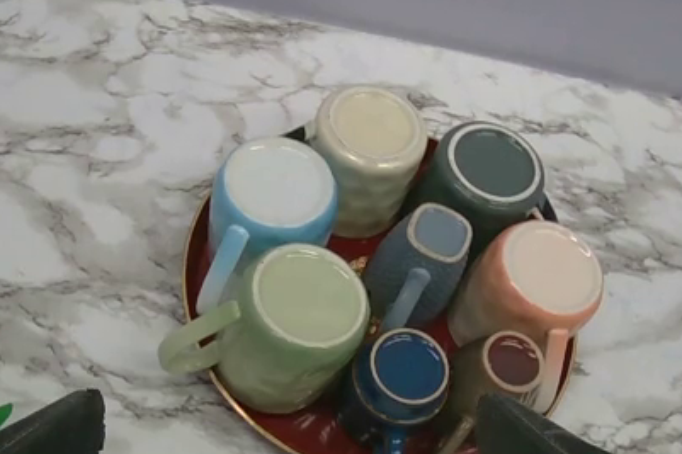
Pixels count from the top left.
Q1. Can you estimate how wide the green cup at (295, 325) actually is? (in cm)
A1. 11.1 cm, roughly.

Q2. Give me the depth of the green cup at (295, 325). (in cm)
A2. Maybe 38.7 cm.

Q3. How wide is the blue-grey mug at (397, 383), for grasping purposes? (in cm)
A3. Looks like 5.7 cm.

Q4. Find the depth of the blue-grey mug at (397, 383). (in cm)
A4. About 40.0 cm from the camera.

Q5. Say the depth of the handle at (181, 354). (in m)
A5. I'd say 0.417 m.

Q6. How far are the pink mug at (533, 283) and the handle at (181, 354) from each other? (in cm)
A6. The distance is about 23.3 cm.

